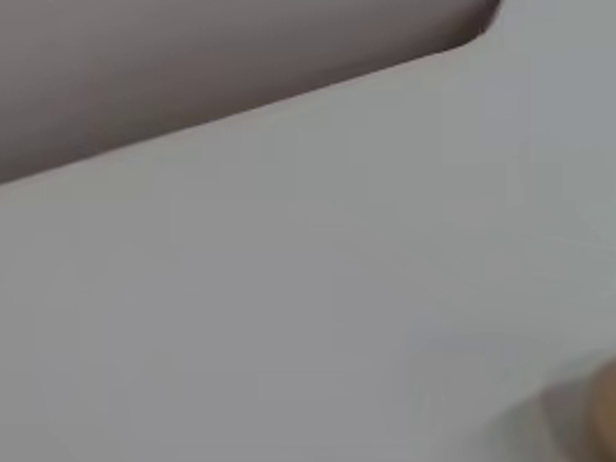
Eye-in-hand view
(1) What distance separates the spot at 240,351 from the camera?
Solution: Roughly 38.5 centimetres.
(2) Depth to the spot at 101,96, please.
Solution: Roughly 42.9 centimetres.
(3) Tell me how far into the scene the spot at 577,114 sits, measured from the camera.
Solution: Roughly 49.9 centimetres.
